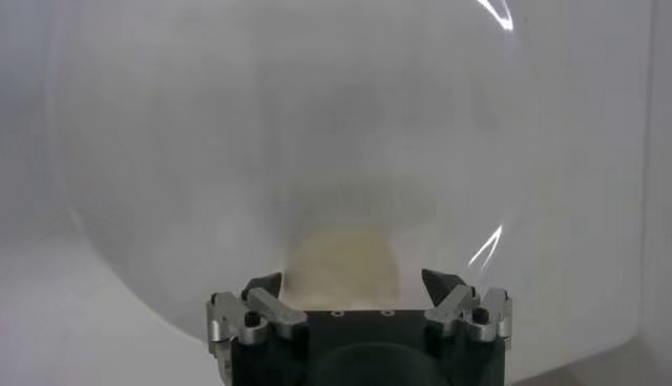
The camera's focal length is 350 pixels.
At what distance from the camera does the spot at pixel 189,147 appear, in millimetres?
I'd say 215 mm.

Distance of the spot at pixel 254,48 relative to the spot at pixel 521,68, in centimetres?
Best guess: 21.1 cm.

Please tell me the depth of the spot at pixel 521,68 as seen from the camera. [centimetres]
About 28.0 cm from the camera.

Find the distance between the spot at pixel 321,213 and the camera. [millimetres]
248 mm, roughly.

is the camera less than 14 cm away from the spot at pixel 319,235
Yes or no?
no

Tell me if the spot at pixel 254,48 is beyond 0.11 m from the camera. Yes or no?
yes

